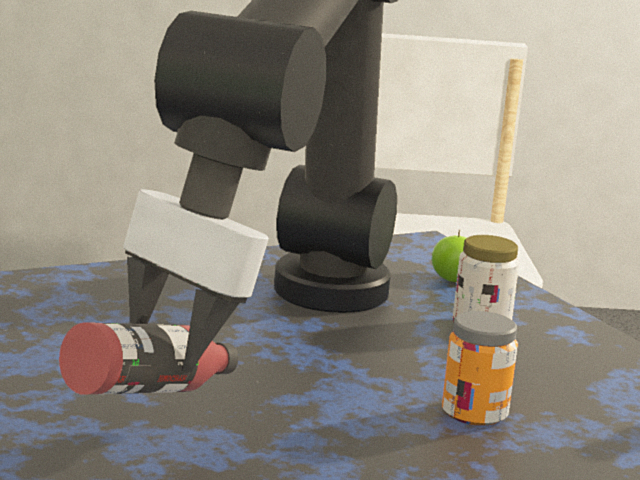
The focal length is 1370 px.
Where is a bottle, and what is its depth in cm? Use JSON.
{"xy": [137, 359], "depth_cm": 117.1}
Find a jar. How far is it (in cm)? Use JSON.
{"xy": [480, 368], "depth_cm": 133.8}
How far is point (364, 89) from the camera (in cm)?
156.1
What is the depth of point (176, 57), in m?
1.167
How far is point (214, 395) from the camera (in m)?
1.382
